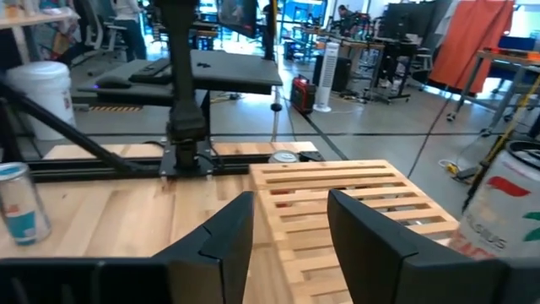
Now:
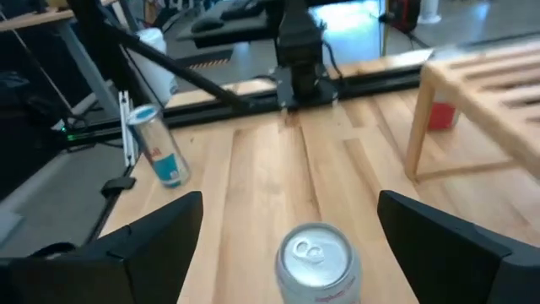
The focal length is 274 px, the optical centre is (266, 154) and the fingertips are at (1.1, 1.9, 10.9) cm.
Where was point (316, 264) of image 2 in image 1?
out of view
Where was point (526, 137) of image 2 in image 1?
[272, 229]
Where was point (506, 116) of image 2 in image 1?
[272, 213]
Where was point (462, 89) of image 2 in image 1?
[259, 190]
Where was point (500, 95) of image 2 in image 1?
[276, 198]
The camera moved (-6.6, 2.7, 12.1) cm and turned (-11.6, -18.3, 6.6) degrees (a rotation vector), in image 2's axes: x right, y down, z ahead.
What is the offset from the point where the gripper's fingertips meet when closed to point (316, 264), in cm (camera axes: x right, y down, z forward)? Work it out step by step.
In image 1: out of view, so can't triangulate
Depth by eye ≈ 19.4 cm
Right of the camera = (x − centre x) × depth / focal length = (316 − 266) × 19.4 / 274 = 3.5 cm
Down from the camera = (y − centre y) × depth / focal length = (264 − 154) × 19.4 / 274 = 7.8 cm
From the fingertips = (right, down, depth) − fingertips = (3.5, 7.8, 19.4) − (1.1, 1.9, 10.9) = (2.4, 5.9, 8.5) cm
Between the fingers? no
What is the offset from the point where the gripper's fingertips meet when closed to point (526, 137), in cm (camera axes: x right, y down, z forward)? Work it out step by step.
In image 1: (272, 229)
Lens distortion: small
Without the rotation = (272, 229) rotated by (11.6, 18.3, -6.6) degrees = (367, 168)
Shift in x = 367 − 526 = -159 px
Pixels from centre = 367 − 266 = 101 px
Depth = (focal length × move right − pixels from centre × move ahead) / shift = (274 × (-6.6) − 101 × 12.1) / (-159) = (-1808.4 − 1222.1) / (-159) = -3030.5 / (-159) = 19.1 cm
Right of the camera ≈ 18.4 cm
Down from the camera ≈ -1.2 cm
From the fingertips = (right, down, depth) − fingertips = (18.4, -1.2, 19.1) − (1.1, 1.9, 10.9) = (17.3, -3.1, 8.2) cm
Between the fingers? no
